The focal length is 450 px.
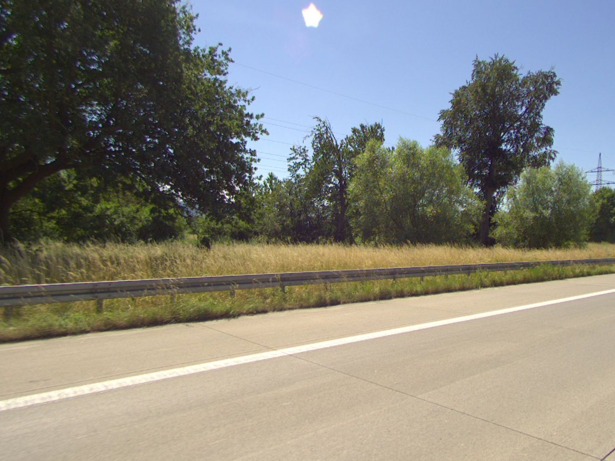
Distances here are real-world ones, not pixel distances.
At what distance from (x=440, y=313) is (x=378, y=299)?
237 cm

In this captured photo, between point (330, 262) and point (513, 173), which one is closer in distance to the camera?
point (330, 262)

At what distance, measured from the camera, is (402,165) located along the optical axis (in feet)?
107

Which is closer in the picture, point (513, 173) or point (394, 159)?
point (394, 159)

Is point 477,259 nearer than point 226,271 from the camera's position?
No

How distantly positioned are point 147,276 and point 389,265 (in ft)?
21.5

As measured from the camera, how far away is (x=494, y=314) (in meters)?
8.86

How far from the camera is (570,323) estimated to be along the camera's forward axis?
794cm

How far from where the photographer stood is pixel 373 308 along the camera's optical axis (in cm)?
971

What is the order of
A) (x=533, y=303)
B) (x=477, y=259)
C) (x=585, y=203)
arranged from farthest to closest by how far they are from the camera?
(x=585, y=203), (x=477, y=259), (x=533, y=303)

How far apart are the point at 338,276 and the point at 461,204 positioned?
29.6 meters

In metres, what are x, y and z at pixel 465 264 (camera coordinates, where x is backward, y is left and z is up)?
(-15.11, -5.41, -1.11)

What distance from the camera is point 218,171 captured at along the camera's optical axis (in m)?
17.3

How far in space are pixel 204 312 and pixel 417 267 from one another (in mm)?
7275

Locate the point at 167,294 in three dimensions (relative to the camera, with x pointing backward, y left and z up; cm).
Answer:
(-863, 265, -117)

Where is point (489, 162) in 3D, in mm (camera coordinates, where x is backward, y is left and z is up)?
(-51070, -21080, 7591)

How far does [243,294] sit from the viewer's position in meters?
9.90

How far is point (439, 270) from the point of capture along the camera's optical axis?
14.1 meters

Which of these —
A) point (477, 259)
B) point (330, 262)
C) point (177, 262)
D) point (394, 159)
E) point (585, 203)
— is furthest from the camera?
point (585, 203)

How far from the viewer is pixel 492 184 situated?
50.4 meters

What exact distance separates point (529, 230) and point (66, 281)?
4097 cm

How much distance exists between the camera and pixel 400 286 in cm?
1232

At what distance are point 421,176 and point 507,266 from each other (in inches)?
697
